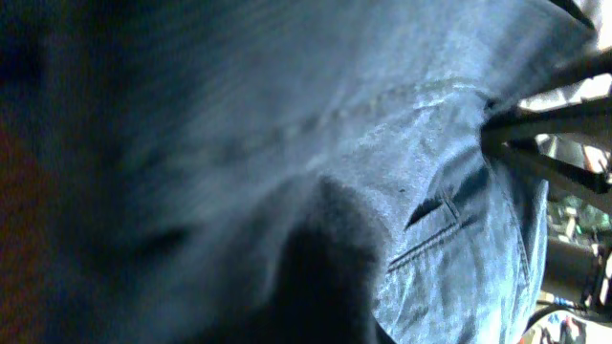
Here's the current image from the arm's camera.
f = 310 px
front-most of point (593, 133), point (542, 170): point (593, 133)
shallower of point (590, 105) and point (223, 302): point (223, 302)
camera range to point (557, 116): 15 cm
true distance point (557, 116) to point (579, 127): 1 cm
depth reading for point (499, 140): 18 cm
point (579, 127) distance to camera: 15 cm
